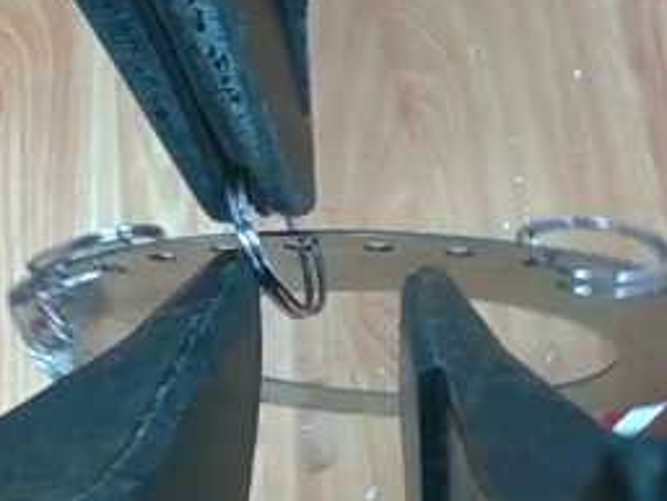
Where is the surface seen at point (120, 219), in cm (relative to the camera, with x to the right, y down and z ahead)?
(-7.6, -1.2, 40.3)

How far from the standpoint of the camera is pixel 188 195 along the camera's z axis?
405 mm

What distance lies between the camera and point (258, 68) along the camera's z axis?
0.441 ft

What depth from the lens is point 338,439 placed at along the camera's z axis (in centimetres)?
37.5

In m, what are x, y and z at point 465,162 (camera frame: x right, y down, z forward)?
(0.048, -0.032, 0.401)

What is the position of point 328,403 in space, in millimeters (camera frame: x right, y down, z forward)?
(-1, 50, 378)

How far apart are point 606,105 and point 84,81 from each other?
0.642ft

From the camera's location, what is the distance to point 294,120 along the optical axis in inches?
5.81

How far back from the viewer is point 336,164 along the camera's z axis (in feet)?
1.328

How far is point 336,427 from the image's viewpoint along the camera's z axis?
0.376 metres

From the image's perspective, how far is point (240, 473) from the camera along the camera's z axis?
13.9cm

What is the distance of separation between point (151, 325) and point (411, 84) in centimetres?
30.4

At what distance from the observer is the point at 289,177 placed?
145 millimetres

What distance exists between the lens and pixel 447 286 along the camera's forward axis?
5.18 inches
